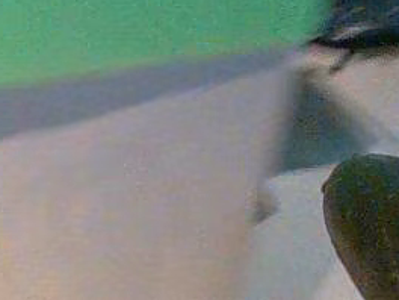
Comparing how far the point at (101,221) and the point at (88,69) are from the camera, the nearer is the point at (88,69).
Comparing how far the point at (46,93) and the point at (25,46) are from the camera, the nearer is the point at (25,46).
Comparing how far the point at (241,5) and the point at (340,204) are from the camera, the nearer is the point at (340,204).
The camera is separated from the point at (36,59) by 12.0 in.
